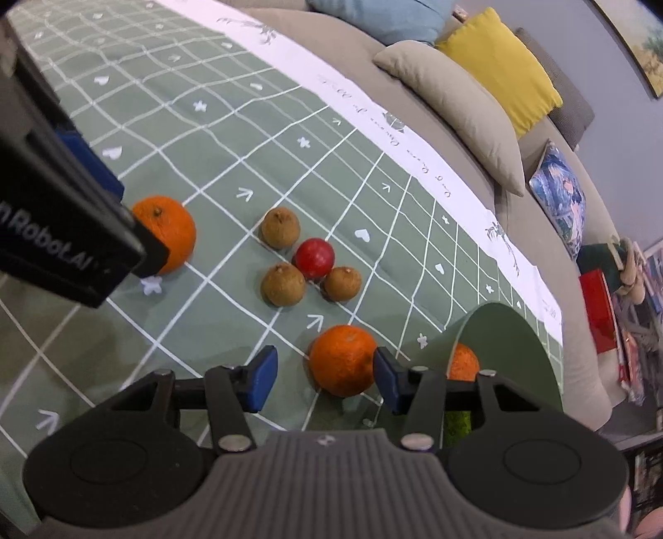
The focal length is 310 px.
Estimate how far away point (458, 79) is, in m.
0.582
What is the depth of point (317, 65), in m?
0.418
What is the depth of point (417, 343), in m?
0.250
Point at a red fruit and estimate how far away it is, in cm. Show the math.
Position in the image: (314, 257)
Endpoints: (302, 242), (327, 273)
Apparent span = sqrt((327 - 302)^2 + (273 - 242)^2) = 40 px
True span: about 2.6 cm
Depth = focal length * true span / apparent span = 310 * 2.6 / 40 = 20.1 cm
